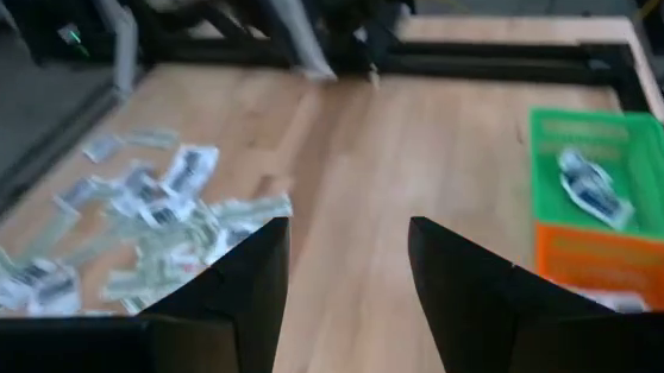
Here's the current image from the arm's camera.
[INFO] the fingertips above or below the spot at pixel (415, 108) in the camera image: below
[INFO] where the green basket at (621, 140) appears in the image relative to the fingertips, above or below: above
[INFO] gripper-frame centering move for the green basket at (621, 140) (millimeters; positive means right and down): 299, 58
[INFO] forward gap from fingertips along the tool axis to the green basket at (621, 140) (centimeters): 27.9
